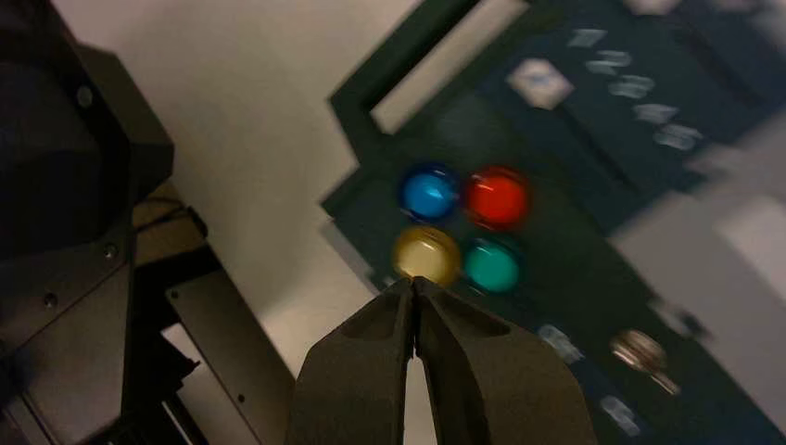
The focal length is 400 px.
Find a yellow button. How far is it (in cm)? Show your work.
Position in the image: (426, 254)
Endpoints: (394, 246), (459, 262)
Size in pixels = sqrt((459 - 394)^2 + (262 - 246)^2) = 67 px
True size ≈ 3.4 cm
Depth = focal length * true size / size in pixels = 400 * 3.4 / 67 = 20.3 cm
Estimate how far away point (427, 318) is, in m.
0.111
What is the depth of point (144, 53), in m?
0.333
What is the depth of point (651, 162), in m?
0.176
